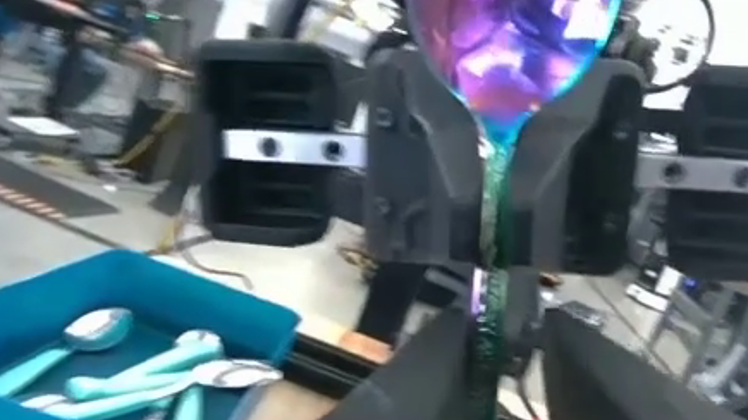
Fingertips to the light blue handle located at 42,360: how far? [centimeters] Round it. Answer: 43 centimeters.
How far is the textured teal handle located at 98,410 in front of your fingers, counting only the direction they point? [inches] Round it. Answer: 7 inches.
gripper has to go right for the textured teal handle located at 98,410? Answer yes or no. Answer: No.
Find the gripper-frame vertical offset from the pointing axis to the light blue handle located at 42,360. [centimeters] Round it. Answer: 17 centimeters down.
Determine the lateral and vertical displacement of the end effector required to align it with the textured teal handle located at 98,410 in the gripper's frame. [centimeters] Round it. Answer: 23 centimeters to the left; 16 centimeters down.
